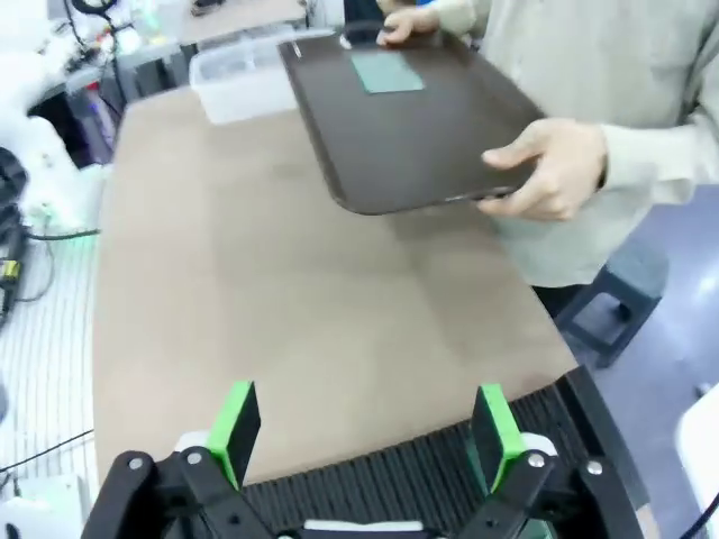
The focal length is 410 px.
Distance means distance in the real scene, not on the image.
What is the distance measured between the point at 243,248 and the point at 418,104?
30.7cm

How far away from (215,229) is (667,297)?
1.925 m

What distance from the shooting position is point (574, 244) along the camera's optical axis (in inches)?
21.01

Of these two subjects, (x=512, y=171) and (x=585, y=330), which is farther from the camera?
(x=585, y=330)

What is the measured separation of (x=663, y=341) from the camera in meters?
1.377

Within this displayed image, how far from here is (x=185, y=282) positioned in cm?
52.2

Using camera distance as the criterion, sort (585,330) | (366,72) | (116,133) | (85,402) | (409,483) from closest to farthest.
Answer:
(409,483)
(366,72)
(85,402)
(585,330)
(116,133)

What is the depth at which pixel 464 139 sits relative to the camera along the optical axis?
419mm

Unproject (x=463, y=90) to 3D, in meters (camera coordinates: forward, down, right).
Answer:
(0.480, -0.255, 0.138)

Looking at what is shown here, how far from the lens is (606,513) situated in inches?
2.68

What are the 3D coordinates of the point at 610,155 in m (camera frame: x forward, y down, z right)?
(0.316, -0.120, 0.238)

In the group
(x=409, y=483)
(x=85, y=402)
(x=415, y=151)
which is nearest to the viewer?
(x=409, y=483)

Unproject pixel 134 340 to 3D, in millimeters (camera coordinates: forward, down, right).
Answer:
(472, 77, -298)

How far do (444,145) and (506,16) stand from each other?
25.0 cm

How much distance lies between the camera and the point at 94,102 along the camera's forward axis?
5.307 ft

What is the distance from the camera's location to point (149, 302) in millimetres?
504

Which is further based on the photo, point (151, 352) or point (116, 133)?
point (116, 133)

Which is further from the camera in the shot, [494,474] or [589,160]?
[589,160]

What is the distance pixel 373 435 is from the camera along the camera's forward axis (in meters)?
0.406

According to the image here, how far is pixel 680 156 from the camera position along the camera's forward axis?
0.314m

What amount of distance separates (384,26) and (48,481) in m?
0.924

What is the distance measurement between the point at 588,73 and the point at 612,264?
943 mm

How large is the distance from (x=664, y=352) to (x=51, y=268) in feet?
6.952
